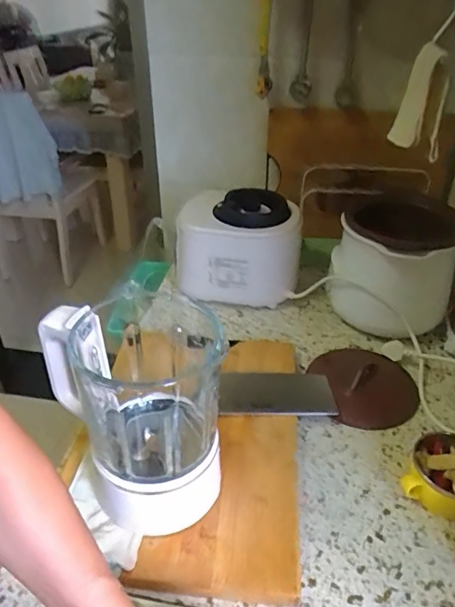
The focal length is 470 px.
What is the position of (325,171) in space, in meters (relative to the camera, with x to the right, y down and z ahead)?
(0.204, -0.273, 0.981)

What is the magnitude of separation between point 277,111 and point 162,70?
26.5 centimetres

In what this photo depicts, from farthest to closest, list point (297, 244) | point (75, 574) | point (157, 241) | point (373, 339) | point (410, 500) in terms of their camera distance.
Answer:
1. point (157, 241)
2. point (297, 244)
3. point (373, 339)
4. point (410, 500)
5. point (75, 574)

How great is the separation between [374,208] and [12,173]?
166.7 cm

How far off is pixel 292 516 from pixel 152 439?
18.1 centimetres

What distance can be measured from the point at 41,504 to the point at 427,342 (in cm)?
69.4

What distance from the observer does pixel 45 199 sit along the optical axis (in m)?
2.080

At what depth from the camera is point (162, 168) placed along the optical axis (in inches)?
45.13

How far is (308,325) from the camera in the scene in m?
0.861

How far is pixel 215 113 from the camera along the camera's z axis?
1005mm

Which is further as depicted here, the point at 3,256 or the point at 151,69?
the point at 3,256

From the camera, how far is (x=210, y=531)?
0.523 m

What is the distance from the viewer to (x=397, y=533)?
54.7cm

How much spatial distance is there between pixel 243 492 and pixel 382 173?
2.288 ft

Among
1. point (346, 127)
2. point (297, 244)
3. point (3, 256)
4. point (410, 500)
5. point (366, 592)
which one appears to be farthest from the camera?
point (3, 256)

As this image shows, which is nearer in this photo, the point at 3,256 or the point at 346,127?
the point at 346,127

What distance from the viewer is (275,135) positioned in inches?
39.22

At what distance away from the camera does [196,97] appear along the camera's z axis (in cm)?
100.8

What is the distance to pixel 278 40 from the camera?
0.947 m

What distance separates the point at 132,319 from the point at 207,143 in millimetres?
458

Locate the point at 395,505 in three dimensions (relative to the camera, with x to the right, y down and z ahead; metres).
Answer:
(0.205, 0.246, 0.574)

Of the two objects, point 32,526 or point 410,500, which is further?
point 410,500

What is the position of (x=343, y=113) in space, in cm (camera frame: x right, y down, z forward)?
(25.1, -41.1, 102.3)
